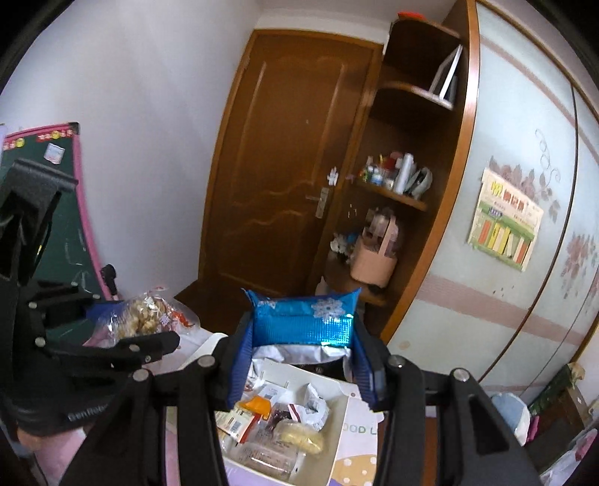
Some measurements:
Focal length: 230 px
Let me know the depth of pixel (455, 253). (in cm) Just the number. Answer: 70.8
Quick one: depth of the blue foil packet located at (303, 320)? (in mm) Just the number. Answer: 98
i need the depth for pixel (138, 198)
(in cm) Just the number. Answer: 88.1
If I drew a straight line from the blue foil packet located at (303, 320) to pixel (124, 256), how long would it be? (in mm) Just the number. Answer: 1187
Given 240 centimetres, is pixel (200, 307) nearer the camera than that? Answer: Yep
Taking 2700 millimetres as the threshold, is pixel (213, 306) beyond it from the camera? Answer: Nope
